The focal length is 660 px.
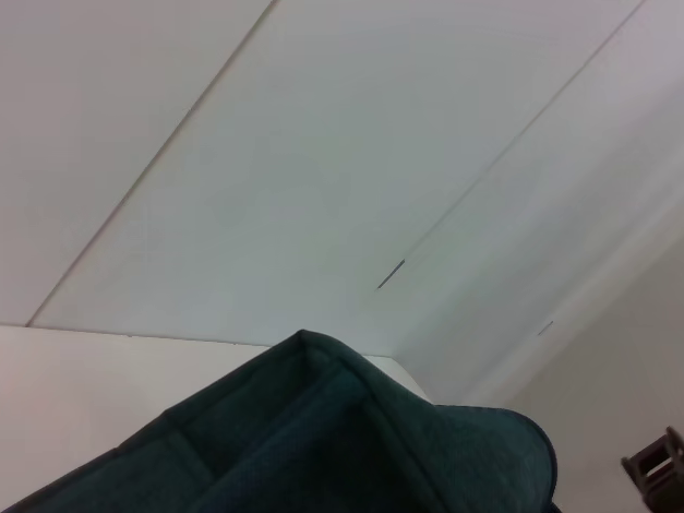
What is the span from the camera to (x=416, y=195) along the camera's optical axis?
64.9cm

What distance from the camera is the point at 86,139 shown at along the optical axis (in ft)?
1.218

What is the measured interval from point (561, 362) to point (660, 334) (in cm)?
23.6

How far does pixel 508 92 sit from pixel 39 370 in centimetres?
45.1

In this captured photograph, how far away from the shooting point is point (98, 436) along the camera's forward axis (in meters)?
0.419

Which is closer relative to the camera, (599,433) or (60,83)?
(60,83)

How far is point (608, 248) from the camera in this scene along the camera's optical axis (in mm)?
1240

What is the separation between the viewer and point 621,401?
5.334 feet

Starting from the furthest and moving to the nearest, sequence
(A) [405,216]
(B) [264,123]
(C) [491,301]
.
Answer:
1. (C) [491,301]
2. (A) [405,216]
3. (B) [264,123]

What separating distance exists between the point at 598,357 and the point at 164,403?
1393mm

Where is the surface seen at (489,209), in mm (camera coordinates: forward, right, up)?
(782, 172, 56)

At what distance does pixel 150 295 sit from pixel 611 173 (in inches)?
27.41

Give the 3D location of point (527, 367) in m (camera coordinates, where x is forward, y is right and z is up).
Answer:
(1.573, 0.435, -0.261)

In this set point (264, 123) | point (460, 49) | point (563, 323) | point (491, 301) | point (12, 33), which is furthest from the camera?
point (563, 323)

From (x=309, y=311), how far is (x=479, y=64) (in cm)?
29.3

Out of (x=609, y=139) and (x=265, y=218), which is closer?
(x=265, y=218)

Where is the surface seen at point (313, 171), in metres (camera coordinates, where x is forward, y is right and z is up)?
(0.519, -0.022, 0.066)

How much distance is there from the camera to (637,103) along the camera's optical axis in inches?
32.13

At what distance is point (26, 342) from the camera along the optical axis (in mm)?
439

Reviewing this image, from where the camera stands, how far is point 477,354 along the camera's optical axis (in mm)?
1213

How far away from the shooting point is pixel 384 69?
1.585 feet

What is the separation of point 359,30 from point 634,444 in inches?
58.18

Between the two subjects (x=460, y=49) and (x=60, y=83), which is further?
(x=460, y=49)
